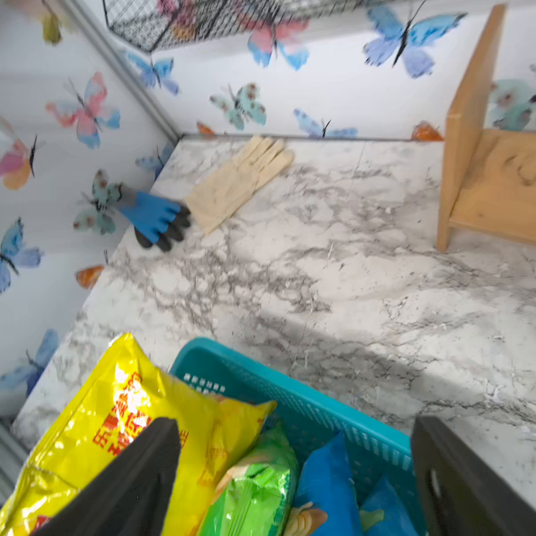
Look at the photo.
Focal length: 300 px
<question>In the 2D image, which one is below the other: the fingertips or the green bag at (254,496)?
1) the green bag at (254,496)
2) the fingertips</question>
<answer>1) the green bag at (254,496)</answer>
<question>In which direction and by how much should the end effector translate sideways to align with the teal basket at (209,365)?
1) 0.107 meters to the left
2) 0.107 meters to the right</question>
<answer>1) 0.107 meters to the left</answer>
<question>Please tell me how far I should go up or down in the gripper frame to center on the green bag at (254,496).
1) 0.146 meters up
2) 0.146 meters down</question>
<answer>2) 0.146 meters down</answer>
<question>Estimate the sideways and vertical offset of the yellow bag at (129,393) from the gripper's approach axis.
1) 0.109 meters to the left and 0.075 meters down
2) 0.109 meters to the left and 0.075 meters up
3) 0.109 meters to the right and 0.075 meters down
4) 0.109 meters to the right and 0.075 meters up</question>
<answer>1) 0.109 meters to the left and 0.075 meters down</answer>
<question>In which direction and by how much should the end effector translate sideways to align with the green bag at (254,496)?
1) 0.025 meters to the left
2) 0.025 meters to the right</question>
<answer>1) 0.025 meters to the left</answer>
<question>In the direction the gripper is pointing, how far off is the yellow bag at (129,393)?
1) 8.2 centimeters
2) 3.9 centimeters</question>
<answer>1) 8.2 centimeters</answer>
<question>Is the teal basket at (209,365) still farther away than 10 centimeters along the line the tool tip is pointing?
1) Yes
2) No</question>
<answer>1) Yes</answer>
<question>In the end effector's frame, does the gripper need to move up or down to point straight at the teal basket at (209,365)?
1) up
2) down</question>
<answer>2) down</answer>
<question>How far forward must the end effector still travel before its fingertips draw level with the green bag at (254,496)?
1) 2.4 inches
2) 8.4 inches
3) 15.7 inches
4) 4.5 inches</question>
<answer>1) 2.4 inches</answer>
